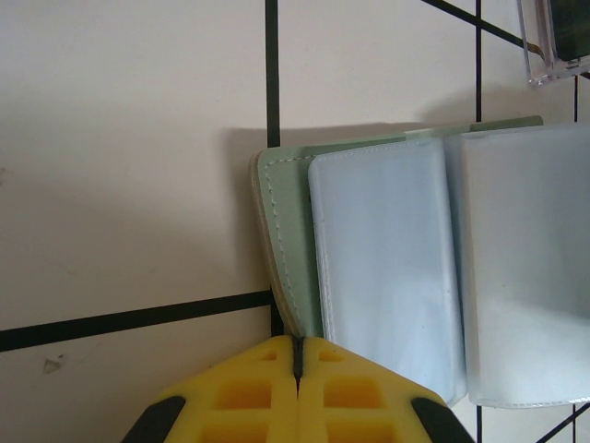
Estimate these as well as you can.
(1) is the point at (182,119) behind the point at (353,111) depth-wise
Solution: No.
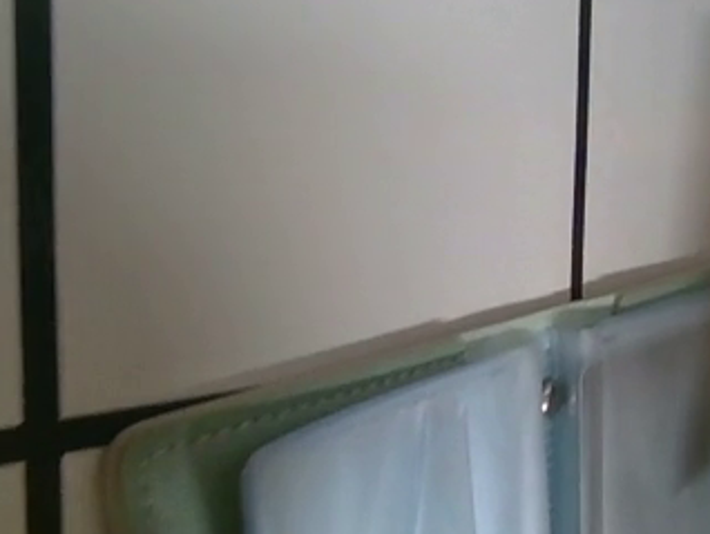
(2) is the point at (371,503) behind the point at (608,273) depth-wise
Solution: No.
